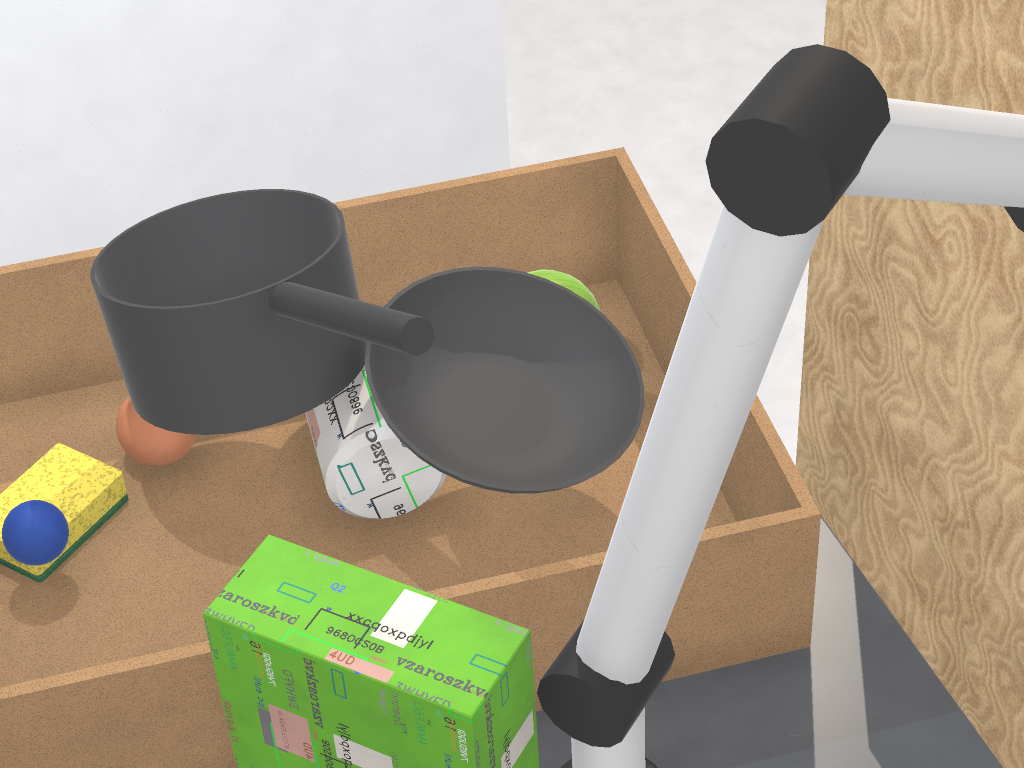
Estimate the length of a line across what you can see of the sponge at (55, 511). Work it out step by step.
Real size ≈ 6.6 cm
Endpoints: (21, 475), (84, 541)
Size in the image = √((84 − 21)² + (541 − 475)²) = 91 px
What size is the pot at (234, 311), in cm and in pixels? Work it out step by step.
Real size ≈ 16.2 cm
Endpoints: (115, 351), (353, 272)
Size in the image = √((353 − 115)² + (351 − 272)²) = 251 px
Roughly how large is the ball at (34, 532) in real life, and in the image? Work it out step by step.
Real size ≈ 4.2 cm
Endpoints: (12, 556), (58, 509)
Size in the image = √((58 − 12)² + (556 − 509)²) = 66 px
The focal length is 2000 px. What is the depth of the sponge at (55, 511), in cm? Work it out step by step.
Distance from the camera = focal length × real size ÷ size in the image = 2000 × 6.6 ÷ 91 = 145.1 cm
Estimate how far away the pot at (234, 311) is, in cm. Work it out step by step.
Distance from the camera = focal length × real size ÷ size in the image = 2000 × 16.2 ÷ 251 = 129.1 cm
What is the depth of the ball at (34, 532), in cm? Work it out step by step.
Distance from the camera = focal length × real size ÷ size in the image = 2000 × 4.2 ÷ 66 = 127.3 cm
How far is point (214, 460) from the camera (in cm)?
142.2
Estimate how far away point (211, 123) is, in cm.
173.1
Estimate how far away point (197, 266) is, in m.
1.404
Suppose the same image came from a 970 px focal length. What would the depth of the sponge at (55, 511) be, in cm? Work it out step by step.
Distance from the camera = focal length × real size ÷ size in the image = 970 × 6.6 ÷ 91 = 70.4 cm
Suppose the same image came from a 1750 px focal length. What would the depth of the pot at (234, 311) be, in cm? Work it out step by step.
Distance from the camera = focal length × real size ÷ size in the image = 1750 × 16.2 ÷ 251 = 112.9 cm
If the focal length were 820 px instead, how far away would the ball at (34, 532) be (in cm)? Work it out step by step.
Distance from the camera = focal length × real size ÷ size in the image = 820 × 4.2 ÷ 66 = 52.2 cm
